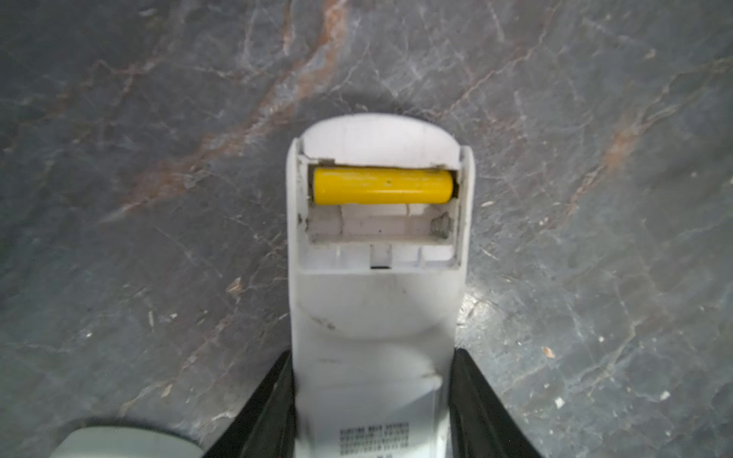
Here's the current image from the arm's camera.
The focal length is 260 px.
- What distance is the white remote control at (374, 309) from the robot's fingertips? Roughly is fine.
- I estimate 3 cm.
